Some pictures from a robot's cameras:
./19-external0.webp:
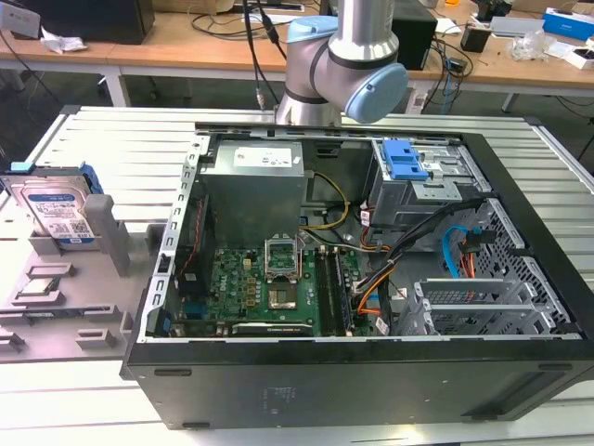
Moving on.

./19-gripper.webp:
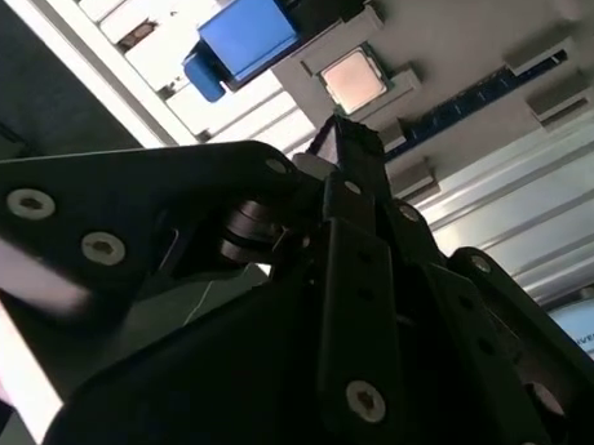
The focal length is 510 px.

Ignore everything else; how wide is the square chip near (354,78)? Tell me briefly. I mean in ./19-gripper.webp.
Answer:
About 3.4 cm, judging by the image.
